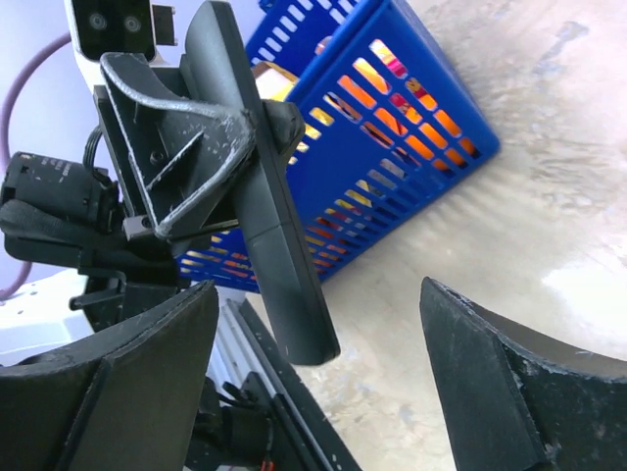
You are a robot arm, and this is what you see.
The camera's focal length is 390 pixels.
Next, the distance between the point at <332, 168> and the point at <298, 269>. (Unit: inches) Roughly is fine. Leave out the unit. 8
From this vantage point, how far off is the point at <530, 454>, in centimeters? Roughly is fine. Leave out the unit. 7
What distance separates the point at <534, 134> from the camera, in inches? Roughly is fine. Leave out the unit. 14
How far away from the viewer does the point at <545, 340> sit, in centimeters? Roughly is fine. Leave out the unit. 9
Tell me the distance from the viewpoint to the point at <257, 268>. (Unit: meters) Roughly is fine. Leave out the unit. 0.17
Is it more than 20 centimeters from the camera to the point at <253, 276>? yes
